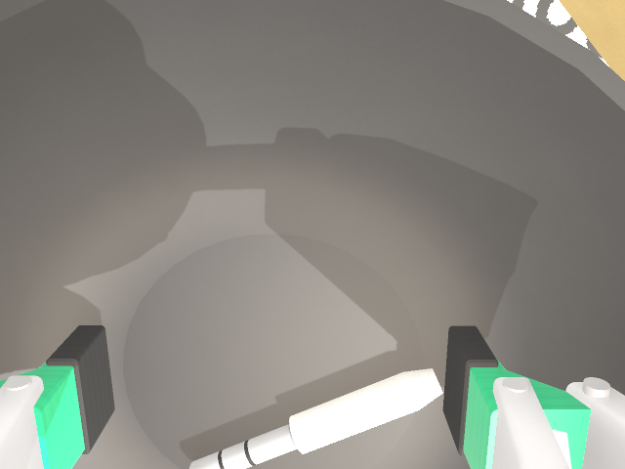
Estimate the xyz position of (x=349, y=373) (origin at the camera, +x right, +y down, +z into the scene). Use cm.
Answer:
(0.9, 3.6, 14.3)

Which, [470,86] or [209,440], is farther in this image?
[209,440]

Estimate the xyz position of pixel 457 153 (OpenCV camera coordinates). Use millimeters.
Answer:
(29, -16, 113)

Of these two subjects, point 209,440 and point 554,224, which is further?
point 209,440

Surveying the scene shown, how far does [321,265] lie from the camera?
0.440 ft

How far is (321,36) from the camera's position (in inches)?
3.76

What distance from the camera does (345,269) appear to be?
0.441 feet

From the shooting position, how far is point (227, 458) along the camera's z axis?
142mm

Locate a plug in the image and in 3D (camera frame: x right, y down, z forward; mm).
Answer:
[333,420], at (5, 45, 137)

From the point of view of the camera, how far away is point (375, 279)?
135mm

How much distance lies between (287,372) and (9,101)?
88 mm

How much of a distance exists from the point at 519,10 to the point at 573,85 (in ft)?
0.050

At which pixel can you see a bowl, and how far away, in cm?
(294, 216), 13.0 cm

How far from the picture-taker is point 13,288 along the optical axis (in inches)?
4.97

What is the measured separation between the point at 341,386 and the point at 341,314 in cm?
2.0

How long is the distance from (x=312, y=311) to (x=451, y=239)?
0.037 m

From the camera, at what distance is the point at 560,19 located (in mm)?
122

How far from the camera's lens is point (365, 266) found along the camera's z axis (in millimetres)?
134

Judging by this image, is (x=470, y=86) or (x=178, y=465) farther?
(x=178, y=465)
